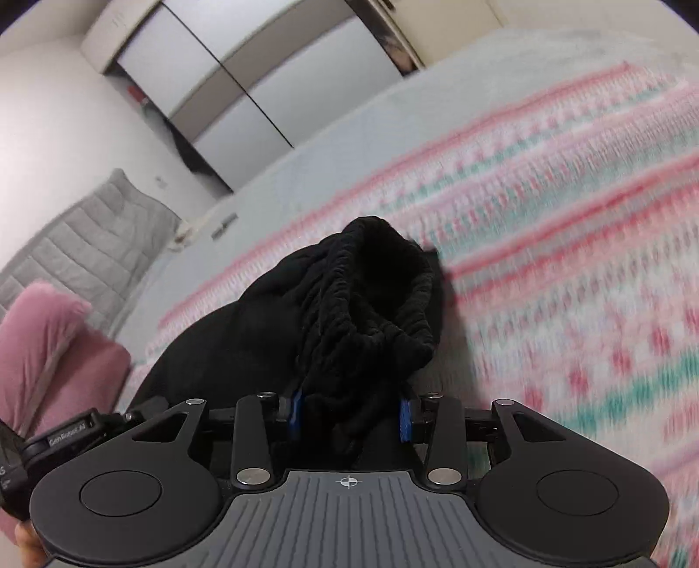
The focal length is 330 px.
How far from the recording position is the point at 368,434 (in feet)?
0.397

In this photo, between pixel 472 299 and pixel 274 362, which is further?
pixel 472 299

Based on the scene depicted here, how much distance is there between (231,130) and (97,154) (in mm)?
924

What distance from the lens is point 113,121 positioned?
149.4 cm

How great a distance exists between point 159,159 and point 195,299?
72.43 inches

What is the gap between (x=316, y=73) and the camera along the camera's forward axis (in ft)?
5.199

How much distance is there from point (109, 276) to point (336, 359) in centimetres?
153.3

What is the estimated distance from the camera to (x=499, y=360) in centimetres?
17.6

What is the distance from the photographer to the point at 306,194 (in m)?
0.634

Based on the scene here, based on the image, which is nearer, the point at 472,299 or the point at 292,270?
the point at 292,270

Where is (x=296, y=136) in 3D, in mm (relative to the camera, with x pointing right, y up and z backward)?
(-360, 1068, -1893)

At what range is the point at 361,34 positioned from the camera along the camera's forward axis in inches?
55.01

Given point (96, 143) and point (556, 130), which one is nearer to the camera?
point (556, 130)

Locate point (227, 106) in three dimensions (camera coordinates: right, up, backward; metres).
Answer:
(-0.819, 1.284, -1.749)

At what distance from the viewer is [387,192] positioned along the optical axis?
1.354 ft

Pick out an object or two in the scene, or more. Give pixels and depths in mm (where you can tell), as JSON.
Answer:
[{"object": "grey quilted cover", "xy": [88, 245], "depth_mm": 1154}, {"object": "pink plush pillow", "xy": [48, 332]}]

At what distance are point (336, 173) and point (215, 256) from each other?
0.382 meters

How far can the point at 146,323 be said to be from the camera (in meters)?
0.853
